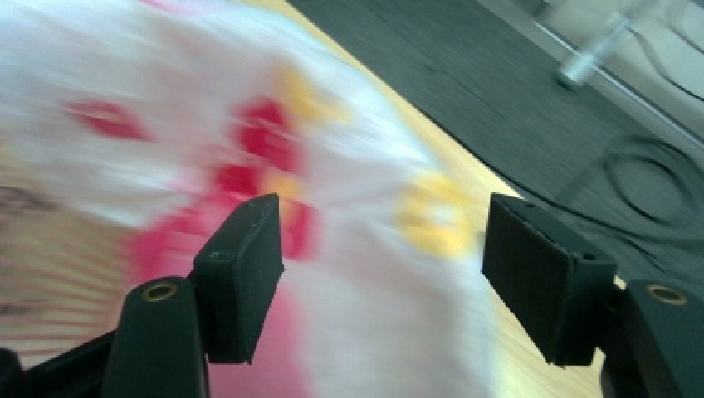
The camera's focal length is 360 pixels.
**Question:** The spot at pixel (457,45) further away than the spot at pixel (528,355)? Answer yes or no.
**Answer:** yes

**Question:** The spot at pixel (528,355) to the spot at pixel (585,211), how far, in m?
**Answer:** ~0.98 metres

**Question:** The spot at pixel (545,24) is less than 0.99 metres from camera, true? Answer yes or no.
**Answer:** no

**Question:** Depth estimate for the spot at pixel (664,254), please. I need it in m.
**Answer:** ~1.13 metres

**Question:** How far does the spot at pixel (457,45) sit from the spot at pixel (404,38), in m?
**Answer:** ~0.20 metres

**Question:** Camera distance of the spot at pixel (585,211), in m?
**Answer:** ~1.15 metres

